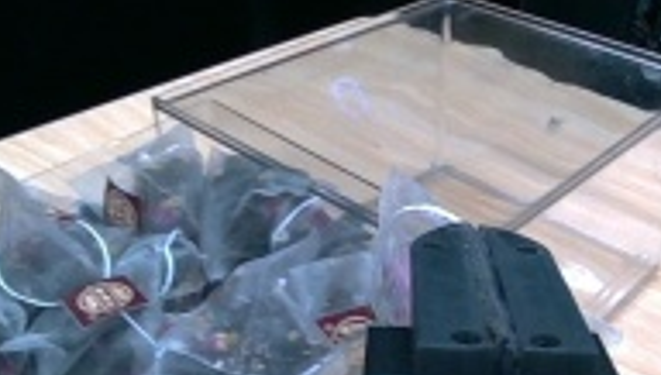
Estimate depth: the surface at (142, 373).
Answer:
Approximately 8.6 in.
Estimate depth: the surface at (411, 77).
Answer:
Approximately 16.5 in.
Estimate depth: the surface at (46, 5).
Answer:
Approximately 50.0 in.
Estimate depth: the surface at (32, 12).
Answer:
Approximately 49.7 in.
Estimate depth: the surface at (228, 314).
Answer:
Approximately 8.5 in.
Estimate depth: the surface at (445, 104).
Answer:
Approximately 17.7 in.
